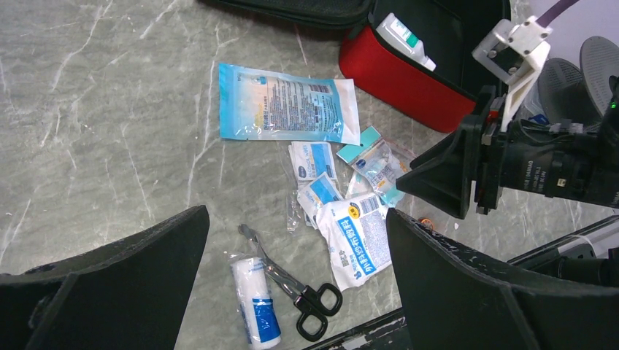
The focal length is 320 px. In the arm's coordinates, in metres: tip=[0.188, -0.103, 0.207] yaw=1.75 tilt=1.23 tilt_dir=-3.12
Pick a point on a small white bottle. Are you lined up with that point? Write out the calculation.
Small white bottle: pixel (392, 29)
Where the gripper would land if lowered vertically: (226, 246)
Error right in the image ≈ 0.186 m
Error up in the image ≈ 0.296 m
Image right, in the arm's axes = (cos(yaw), sin(yaw)) = (cos(1.75), sin(1.75)) = (-0.178, 0.984)
Image up, in the arm's axes = (-sin(yaw), cos(yaw)) = (-0.984, -0.178)
Move = error right * image right + error up * image up = 0.186 * (-0.178, 0.984) + 0.296 * (-0.984, -0.178) = (-0.324, 0.130) m
Goal = tip + move = (0.188, -0.103) + (-0.324, 0.130) = (-0.136, 0.027) m
Distance to move = sqrt((-0.324)^2 + 0.130^2) = 0.349 m
Lined up (within 0.02 m)? 0.349 >= 0.02, so no
